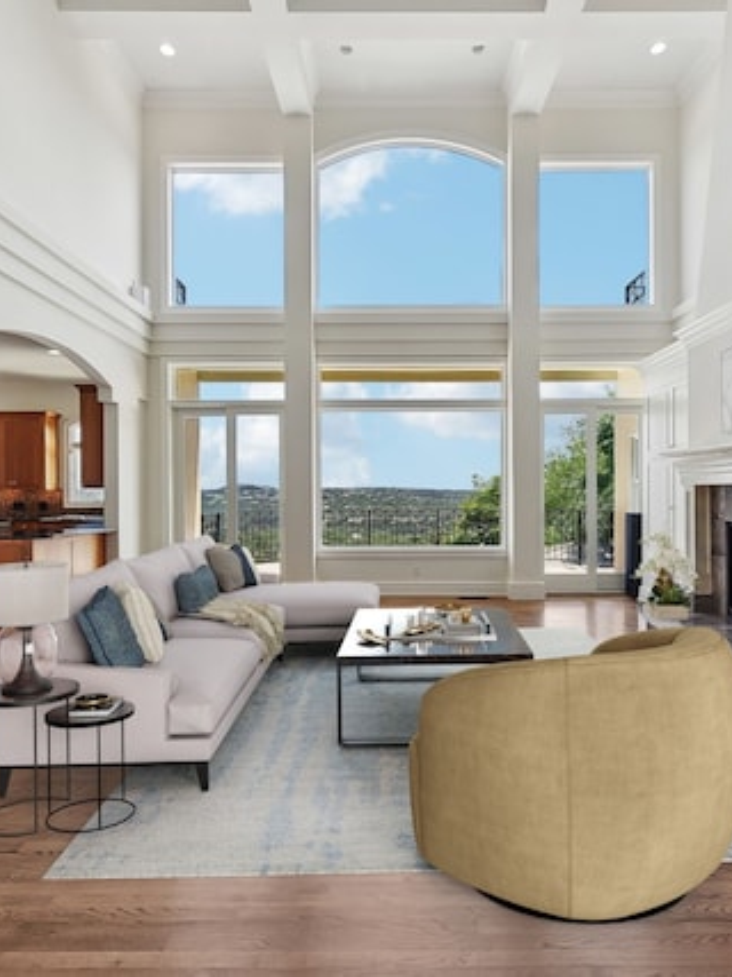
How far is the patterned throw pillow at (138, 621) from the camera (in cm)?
344.9
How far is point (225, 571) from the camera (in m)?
5.65
